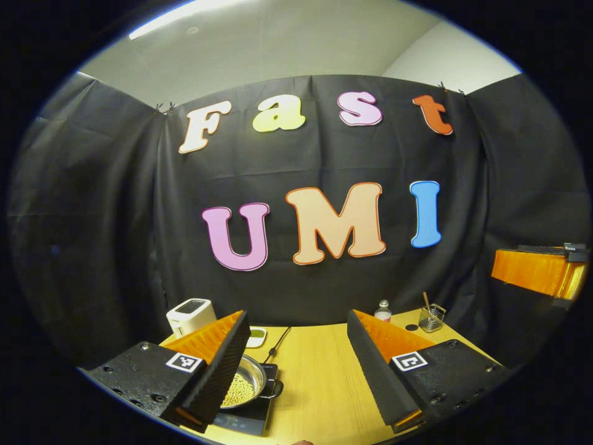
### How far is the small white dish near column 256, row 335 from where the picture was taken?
Estimated at 66.0 centimetres.

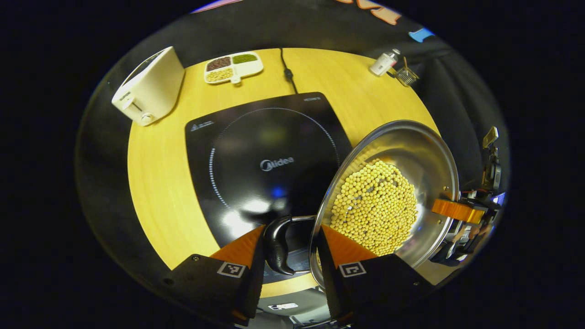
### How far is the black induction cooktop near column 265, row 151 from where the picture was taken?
Estimated at 20.3 centimetres.

